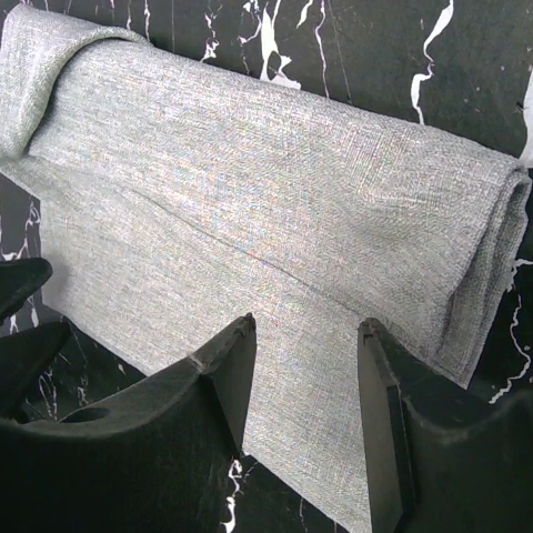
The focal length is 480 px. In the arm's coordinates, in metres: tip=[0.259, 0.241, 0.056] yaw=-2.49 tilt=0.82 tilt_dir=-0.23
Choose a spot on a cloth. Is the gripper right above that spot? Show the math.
Cloth: at (242, 199)
Spot straight below the gripper: (354, 300)
Offset right in the image ~ -0.048 m
Offset up in the image ~ 0.034 m
Image right, in the arm's axes = (cos(yaw), sin(yaw)) = (cos(-2.49), sin(-2.49)) = (-0.795, -0.606)
Image up, in the arm's axes = (-sin(yaw), cos(yaw)) = (0.606, -0.795)
Move = offset right * image right + offset up * image up = -0.048 * (-0.795, -0.606) + 0.034 * (0.606, -0.795) = (0.059, 0.002) m
New position = tip + move = (0.259, 0.241) + (0.059, 0.002) = (0.318, 0.243) m
Length of the move = sqrt(0.059**2 + 0.002**2) = 0.059 m
Lined up (within 0.02 m)? 0.059 >= 0.02, so no
